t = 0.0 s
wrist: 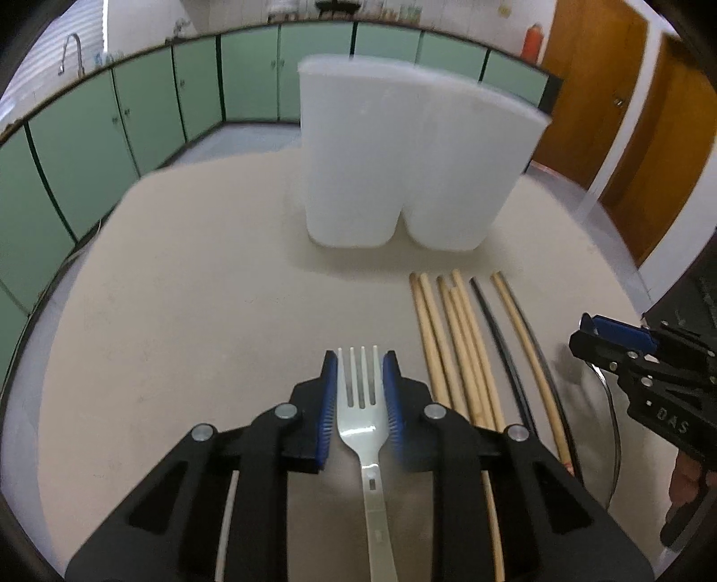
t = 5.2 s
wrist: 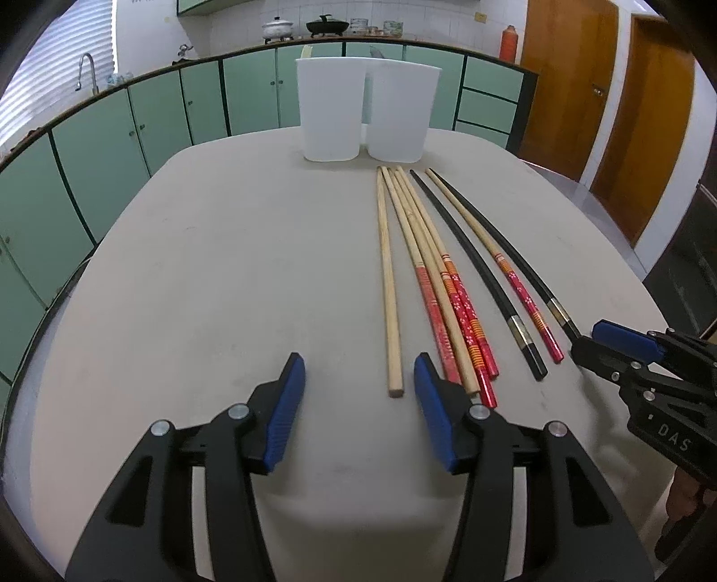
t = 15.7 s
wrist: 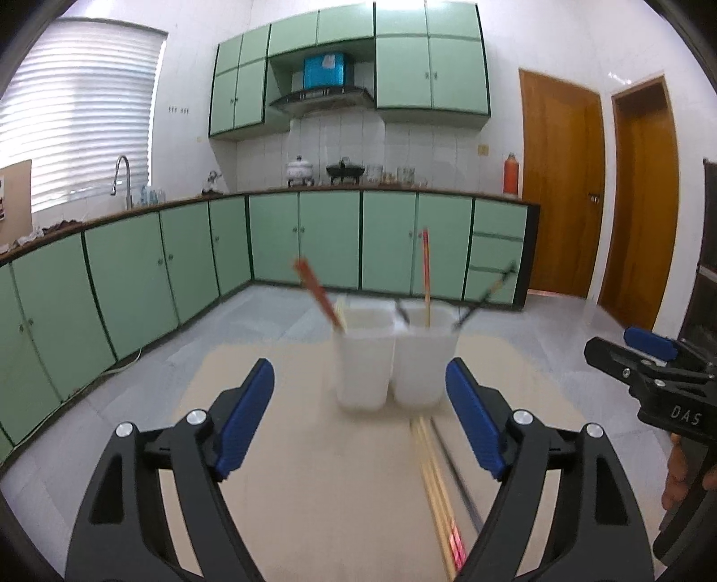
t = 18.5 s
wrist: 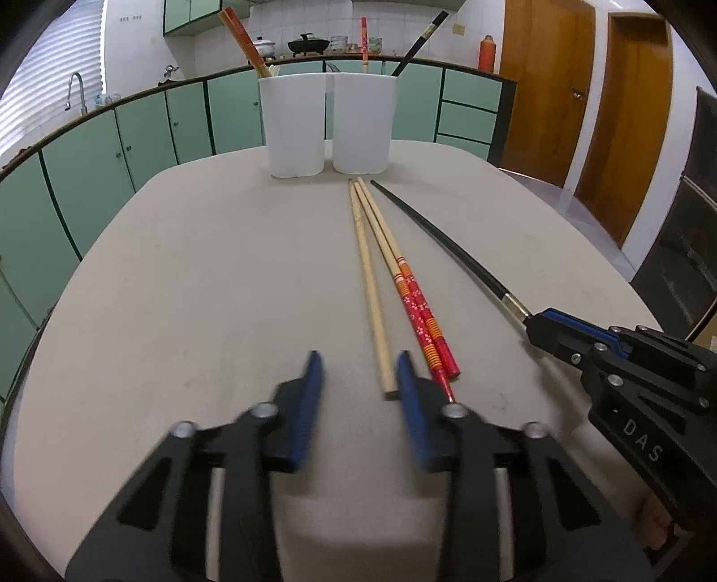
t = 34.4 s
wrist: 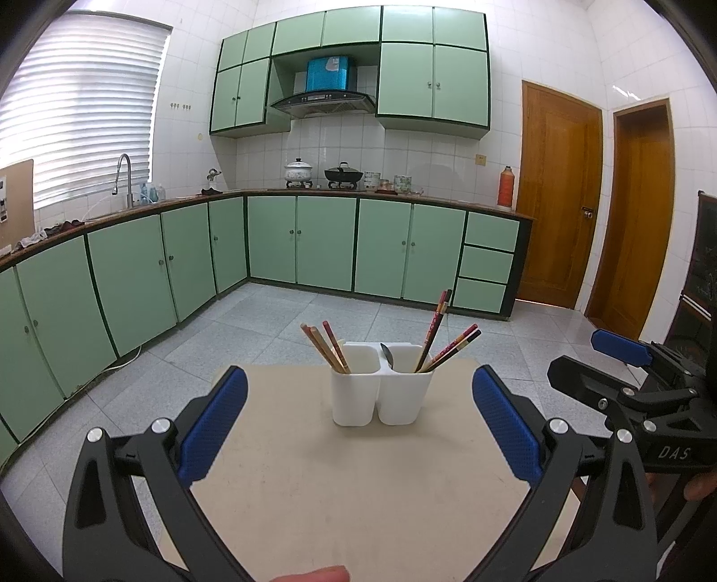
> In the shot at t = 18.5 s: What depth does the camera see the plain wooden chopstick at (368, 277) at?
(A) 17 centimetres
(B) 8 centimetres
A
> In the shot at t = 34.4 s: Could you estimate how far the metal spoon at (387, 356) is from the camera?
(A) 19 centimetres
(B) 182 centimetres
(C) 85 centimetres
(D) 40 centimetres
D
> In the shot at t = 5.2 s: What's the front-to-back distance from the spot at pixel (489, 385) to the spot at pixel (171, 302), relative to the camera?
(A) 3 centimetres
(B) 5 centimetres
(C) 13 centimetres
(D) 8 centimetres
A
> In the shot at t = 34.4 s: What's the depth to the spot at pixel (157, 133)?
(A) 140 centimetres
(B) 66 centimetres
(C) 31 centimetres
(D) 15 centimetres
A
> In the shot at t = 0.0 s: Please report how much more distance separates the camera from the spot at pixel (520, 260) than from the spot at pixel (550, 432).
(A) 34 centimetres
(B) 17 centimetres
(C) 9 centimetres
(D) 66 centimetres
C
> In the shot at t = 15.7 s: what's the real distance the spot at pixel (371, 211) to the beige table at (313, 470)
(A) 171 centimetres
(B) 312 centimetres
A
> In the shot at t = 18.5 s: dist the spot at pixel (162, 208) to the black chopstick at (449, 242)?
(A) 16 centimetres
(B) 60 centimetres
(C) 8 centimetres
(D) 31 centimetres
D
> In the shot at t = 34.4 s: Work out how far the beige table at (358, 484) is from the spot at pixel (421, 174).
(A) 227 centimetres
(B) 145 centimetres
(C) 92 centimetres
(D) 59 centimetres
A
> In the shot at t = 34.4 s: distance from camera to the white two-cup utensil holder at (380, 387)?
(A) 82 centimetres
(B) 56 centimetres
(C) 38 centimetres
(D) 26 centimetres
C
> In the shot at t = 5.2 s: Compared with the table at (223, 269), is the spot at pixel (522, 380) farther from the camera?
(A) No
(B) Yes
A
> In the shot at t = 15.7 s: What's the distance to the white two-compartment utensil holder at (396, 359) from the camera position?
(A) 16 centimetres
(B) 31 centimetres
B
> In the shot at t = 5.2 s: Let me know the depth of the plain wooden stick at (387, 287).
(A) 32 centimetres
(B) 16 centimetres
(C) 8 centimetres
B
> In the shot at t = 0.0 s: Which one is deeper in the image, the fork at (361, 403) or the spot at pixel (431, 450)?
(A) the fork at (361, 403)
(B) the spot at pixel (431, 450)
A
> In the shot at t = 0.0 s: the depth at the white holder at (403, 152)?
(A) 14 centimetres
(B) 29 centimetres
A
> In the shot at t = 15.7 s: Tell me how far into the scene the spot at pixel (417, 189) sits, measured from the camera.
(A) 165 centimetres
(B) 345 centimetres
A
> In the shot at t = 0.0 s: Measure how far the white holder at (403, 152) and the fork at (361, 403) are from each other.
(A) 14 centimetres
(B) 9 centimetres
A
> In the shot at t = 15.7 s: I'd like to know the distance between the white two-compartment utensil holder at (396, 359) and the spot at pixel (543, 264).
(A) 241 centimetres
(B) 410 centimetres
A
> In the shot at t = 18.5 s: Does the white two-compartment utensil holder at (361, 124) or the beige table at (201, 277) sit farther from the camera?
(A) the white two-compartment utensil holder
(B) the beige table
A
